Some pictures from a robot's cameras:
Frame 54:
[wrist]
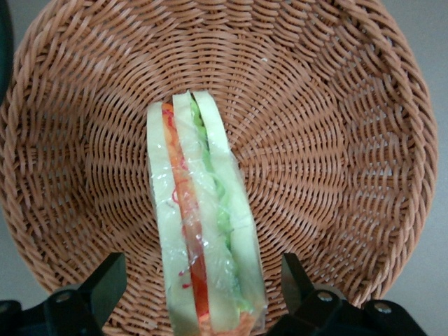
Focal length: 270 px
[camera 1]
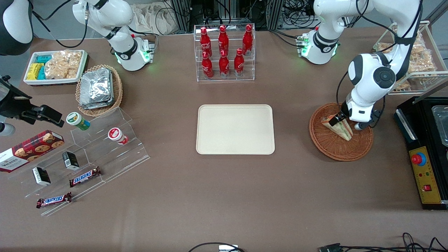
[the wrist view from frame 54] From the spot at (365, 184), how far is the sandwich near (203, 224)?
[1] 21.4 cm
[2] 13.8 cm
2
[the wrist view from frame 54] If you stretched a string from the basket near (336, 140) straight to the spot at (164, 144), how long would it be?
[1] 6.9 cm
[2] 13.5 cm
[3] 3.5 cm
2
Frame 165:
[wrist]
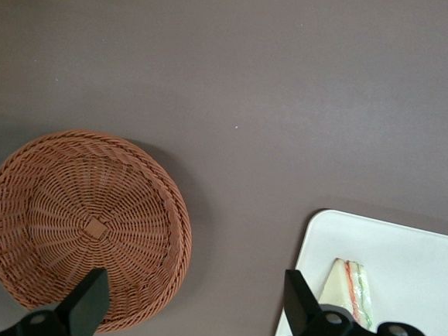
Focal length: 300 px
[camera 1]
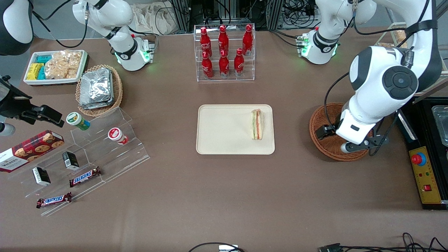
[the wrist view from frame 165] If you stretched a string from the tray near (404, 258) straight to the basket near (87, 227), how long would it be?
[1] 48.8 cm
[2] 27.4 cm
1
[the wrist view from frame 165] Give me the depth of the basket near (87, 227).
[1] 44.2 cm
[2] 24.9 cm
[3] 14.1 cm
1
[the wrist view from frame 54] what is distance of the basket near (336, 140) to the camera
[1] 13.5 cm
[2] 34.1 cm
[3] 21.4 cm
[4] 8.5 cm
3
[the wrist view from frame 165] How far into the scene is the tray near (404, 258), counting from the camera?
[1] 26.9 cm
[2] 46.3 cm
2
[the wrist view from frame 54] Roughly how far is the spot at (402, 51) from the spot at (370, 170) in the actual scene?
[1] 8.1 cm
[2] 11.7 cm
1
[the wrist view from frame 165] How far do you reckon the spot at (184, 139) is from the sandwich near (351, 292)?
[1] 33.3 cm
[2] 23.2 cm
1
